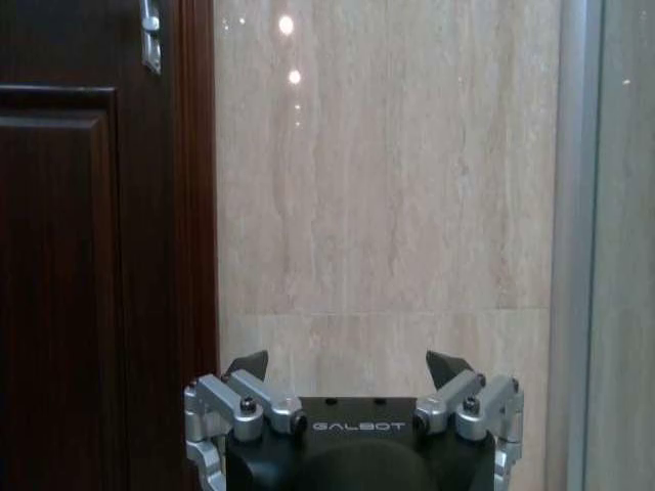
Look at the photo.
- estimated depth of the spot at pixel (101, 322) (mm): 567
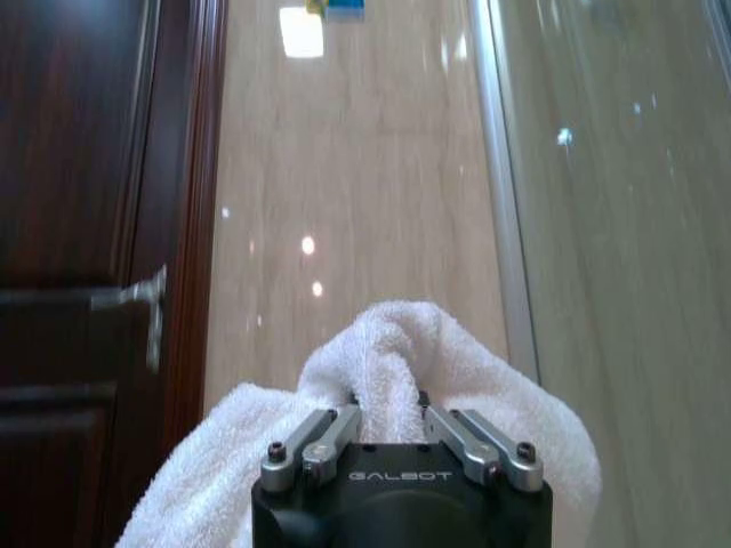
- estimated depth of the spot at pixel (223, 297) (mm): 776
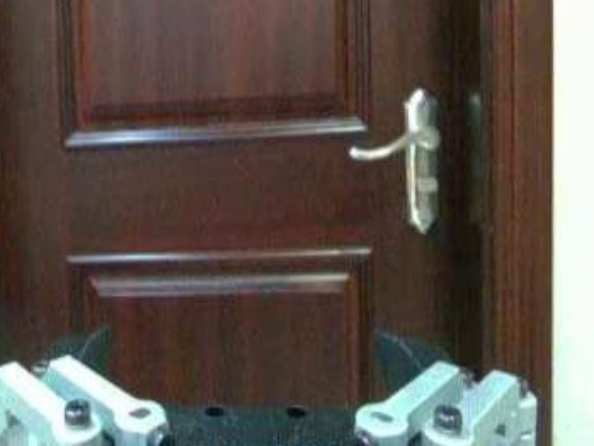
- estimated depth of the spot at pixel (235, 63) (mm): 786
